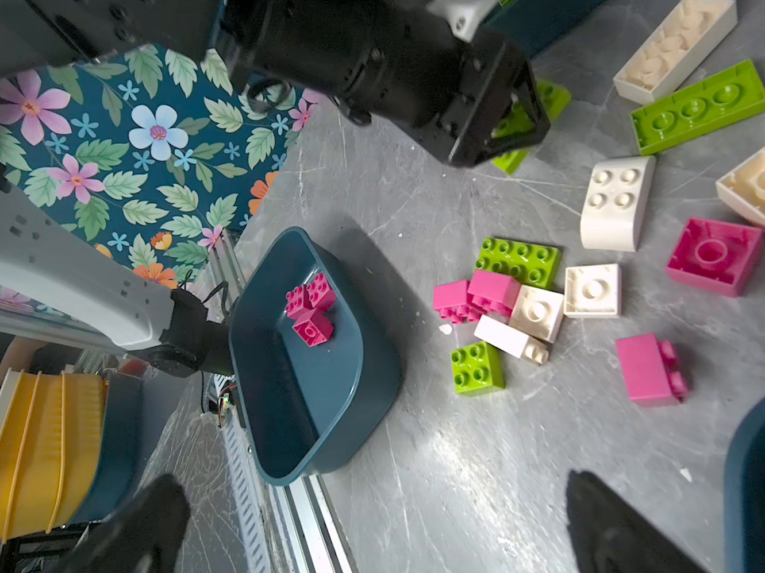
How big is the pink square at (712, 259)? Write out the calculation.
Actual size ≈ 3.7 cm
Edges: (704, 289), (723, 222)
Apparent size = sqrt((723 - 704)^2 + (289 - 222)^2) = 70 px
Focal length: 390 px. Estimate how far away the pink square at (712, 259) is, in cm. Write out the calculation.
Depth = focal length * actual size / apparent size = 390 * 3.7 / 70 = 20.6 cm
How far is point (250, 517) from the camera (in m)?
0.433
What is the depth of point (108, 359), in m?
0.897
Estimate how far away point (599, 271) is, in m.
0.257
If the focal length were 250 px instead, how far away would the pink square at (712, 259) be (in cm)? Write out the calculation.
Depth = focal length * actual size / apparent size = 250 * 3.7 / 70 = 13.2 cm
